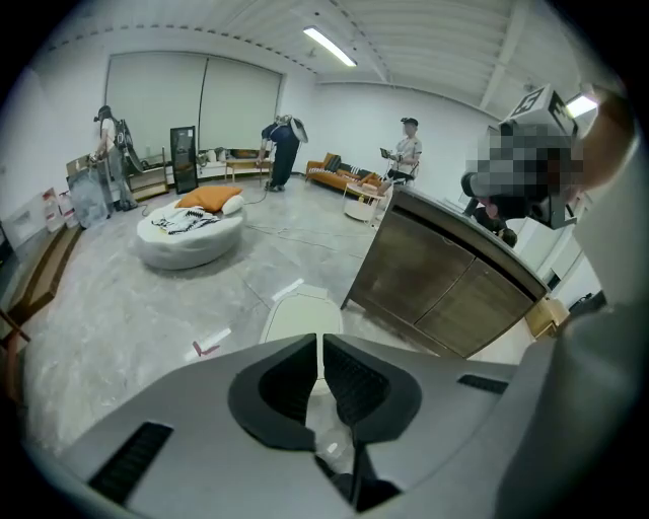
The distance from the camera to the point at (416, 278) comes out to 2.0ft.
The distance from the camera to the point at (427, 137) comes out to 7.1ft.
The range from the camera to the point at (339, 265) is 4.3ft.
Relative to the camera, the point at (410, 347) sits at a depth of 2.7ft.
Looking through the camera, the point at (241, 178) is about 9.6ft away.
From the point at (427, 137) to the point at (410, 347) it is 11.8ft.
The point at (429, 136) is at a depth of 7.0ft.
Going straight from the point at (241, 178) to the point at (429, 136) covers 13.1ft.
